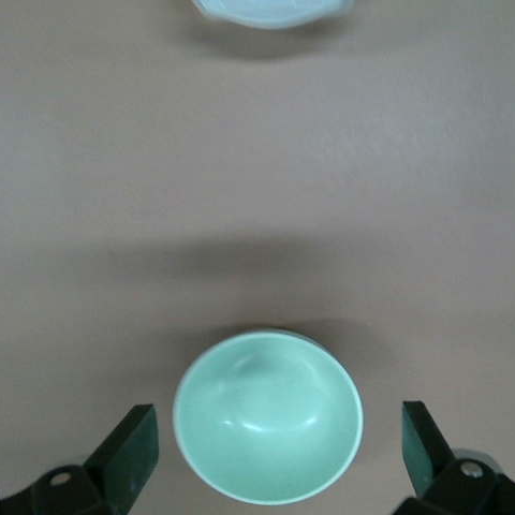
Q1. To pick up the green bowl at 267,407, how wide is it across? Reply in plain English.
A1. Just about 13.0 cm.

